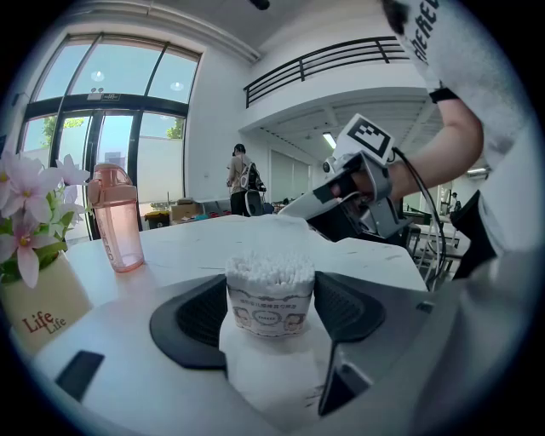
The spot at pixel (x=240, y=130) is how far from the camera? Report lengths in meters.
2.543 m.
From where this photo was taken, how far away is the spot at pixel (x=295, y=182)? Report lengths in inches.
187.1 in.
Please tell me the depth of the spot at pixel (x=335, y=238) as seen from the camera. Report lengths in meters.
0.178 m.
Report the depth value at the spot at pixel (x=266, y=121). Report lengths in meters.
2.211 m.
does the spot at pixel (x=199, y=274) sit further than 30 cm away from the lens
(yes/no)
No.
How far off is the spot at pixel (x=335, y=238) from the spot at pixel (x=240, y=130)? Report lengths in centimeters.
313.6 cm.
